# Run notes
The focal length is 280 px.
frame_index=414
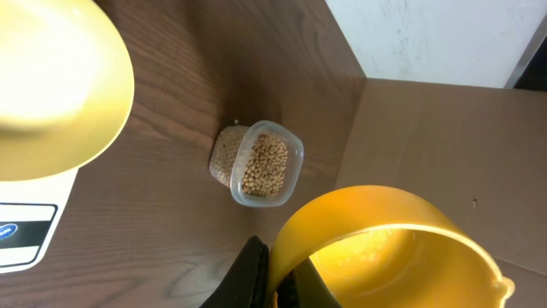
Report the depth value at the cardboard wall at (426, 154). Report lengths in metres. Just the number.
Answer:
0.765
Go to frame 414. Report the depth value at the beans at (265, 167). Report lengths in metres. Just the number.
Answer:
0.431
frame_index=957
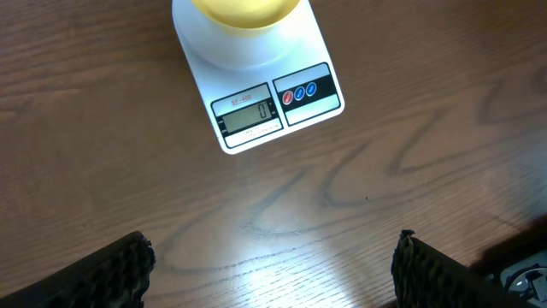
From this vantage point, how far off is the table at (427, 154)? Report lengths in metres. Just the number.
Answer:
0.350
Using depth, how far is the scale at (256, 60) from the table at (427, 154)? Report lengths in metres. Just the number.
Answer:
0.241
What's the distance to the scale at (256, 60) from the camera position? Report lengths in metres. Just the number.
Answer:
0.295
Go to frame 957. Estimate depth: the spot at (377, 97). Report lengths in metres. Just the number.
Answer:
0.345
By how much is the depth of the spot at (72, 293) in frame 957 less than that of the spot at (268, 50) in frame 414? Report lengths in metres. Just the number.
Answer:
0.385
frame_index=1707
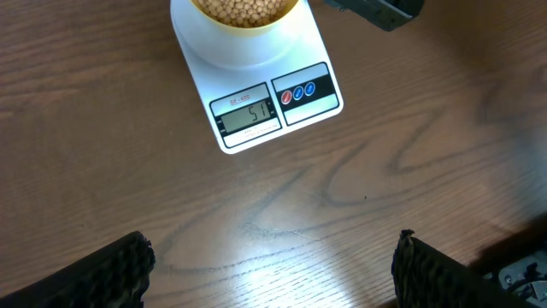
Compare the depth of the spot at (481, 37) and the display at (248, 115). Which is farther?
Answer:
spot at (481, 37)
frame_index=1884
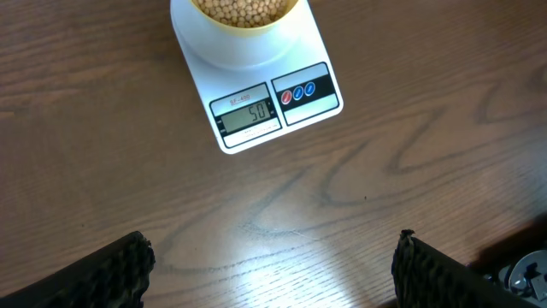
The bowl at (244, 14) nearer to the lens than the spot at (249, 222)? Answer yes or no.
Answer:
yes
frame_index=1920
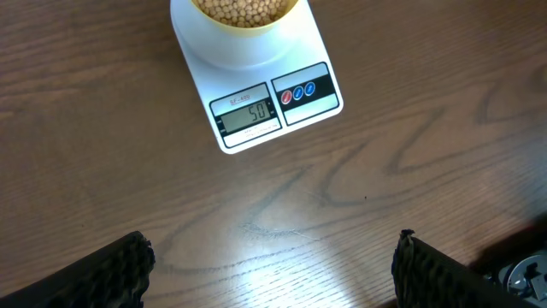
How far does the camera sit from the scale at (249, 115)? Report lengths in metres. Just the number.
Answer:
0.310
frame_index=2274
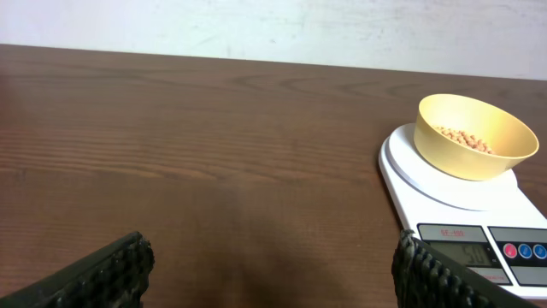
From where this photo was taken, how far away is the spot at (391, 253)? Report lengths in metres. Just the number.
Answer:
0.263
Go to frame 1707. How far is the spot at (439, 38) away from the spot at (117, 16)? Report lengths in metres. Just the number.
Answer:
0.396
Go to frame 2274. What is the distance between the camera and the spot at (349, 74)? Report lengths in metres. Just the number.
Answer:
0.578
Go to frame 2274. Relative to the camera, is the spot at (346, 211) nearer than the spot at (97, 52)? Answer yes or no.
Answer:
yes
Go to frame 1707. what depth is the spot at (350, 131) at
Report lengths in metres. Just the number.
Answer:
0.341
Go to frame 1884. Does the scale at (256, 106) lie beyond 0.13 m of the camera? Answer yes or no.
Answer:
yes
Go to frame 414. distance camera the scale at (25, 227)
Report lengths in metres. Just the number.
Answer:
0.219
